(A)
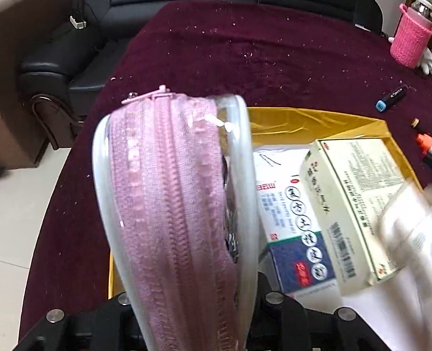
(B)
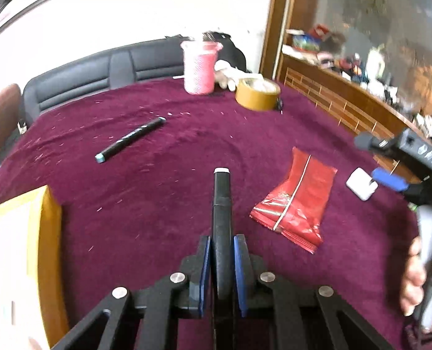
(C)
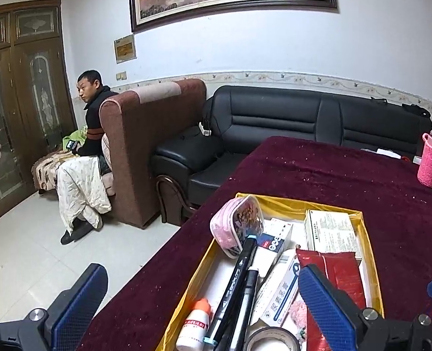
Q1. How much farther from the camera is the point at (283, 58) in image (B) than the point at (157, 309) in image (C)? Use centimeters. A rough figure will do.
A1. 95 centimeters.

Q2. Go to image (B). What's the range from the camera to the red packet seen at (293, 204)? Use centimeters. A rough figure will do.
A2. 20 centimeters.

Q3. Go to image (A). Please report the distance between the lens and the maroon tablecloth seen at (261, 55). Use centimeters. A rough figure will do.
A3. 31 centimeters.

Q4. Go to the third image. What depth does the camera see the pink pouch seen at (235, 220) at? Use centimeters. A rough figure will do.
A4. 28 centimeters.

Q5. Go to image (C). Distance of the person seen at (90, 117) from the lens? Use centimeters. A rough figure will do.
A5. 130 centimeters.

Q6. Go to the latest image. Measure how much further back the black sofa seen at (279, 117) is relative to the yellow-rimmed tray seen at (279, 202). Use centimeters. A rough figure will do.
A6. 114 centimeters.

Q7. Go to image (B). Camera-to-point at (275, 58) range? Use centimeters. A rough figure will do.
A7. 137 centimeters.

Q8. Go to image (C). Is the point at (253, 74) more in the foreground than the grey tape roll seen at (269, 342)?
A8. No.

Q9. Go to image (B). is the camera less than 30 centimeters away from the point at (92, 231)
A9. Yes.

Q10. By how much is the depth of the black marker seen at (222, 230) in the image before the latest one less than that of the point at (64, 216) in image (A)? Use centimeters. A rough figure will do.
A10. 4 centimeters.

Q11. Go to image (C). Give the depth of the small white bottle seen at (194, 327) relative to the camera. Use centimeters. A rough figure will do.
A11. 19 centimeters.

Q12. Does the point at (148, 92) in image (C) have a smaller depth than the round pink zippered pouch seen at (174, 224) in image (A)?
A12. No.

